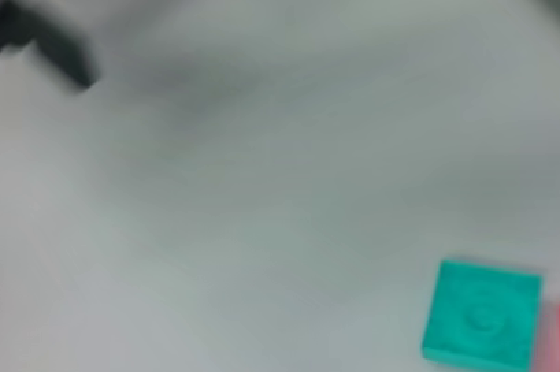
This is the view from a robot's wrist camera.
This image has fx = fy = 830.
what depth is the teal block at 261 mm.
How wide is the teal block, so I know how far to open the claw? 32 mm.
